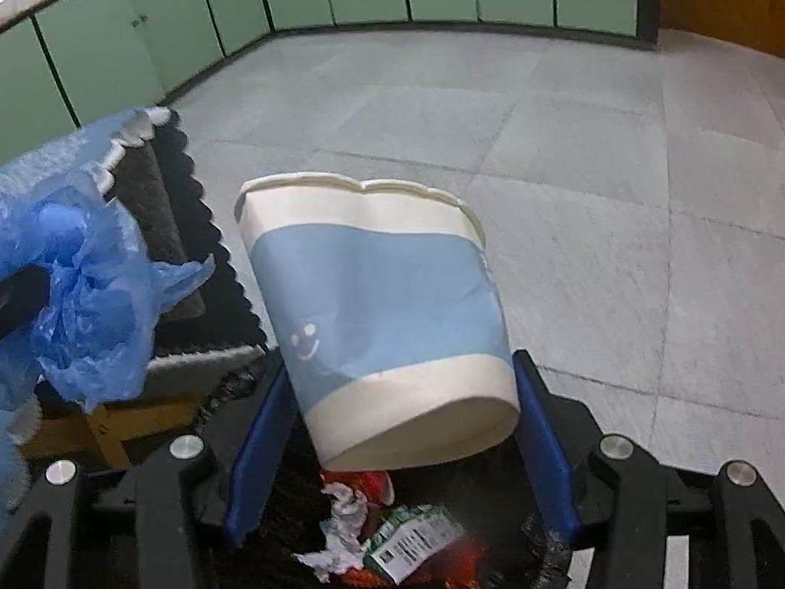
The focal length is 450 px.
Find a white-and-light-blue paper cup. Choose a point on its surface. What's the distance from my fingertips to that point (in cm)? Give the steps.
Where the fingertips would meet: pixel (407, 375), depth: about 12.9 cm
White-and-light-blue paper cup: pixel (374, 278), depth: about 9.7 cm
Ahead = object depth - fingertip depth = 9.7 - 12.9 = -3.2 cm
Right of the fingertips: about -0.7 cm
Down from the fingertips: about -3.1 cm
Total distance = sqrt(ahead^2 + right^2 + down^2) = sqrt((-3.2)^2 + (-0.7)^2 + (-3.1)^2) = 4.5 cm
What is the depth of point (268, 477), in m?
0.082
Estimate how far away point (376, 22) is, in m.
2.110
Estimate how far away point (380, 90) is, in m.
1.541
